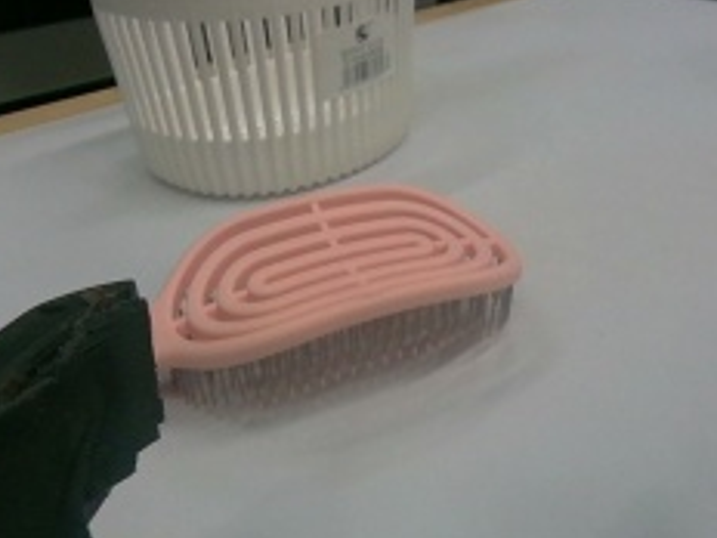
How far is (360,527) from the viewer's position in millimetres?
168

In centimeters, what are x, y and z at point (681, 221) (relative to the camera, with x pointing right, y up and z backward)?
(14.2, 2.1, -28.3)

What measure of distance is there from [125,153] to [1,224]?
8.3 centimetres

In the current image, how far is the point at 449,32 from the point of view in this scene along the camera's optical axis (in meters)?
0.55

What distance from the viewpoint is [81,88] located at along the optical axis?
1.79m

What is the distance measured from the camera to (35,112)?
19.69 inches

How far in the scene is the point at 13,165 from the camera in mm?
373

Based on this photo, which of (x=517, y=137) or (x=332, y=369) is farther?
(x=517, y=137)

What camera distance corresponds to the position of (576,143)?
0.36m

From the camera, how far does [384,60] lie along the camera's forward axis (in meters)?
0.32

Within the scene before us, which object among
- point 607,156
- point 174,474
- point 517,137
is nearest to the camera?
point 174,474

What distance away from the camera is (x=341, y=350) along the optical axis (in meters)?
0.21

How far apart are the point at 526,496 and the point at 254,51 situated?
20.3 centimetres

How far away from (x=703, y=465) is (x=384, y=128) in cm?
22.1

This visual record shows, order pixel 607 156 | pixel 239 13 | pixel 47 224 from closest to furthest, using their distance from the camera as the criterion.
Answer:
pixel 239 13, pixel 47 224, pixel 607 156

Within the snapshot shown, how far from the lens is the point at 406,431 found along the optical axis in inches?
7.64

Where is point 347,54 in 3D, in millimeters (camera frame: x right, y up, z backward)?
(-4, 95, -298)

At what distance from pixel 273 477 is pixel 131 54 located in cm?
20.2

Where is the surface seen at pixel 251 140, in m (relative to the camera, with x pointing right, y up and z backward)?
(-0.046, 0.057, -0.302)

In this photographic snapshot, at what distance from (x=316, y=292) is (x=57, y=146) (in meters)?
0.26

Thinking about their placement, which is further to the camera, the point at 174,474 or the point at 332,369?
the point at 332,369

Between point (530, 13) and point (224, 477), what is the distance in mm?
528
